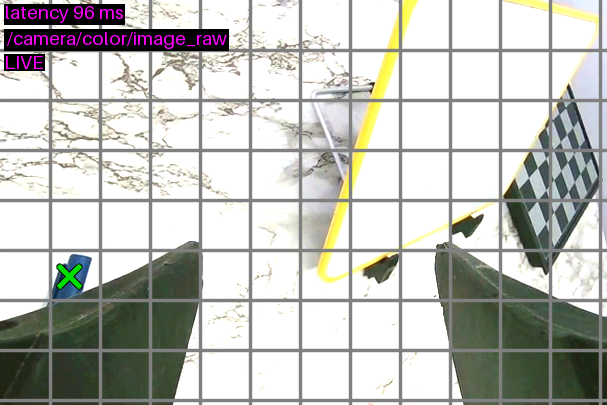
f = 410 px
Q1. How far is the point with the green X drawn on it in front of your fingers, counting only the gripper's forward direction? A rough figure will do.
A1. 3 cm

